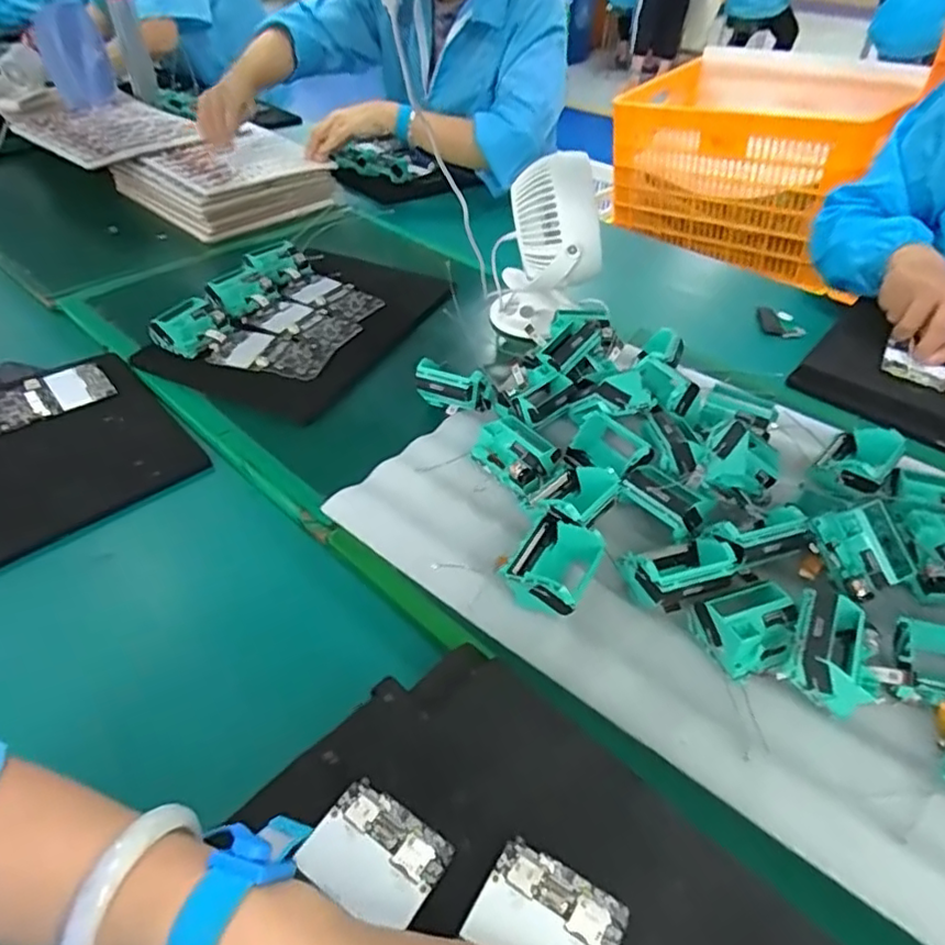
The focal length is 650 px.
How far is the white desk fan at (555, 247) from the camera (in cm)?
76.3
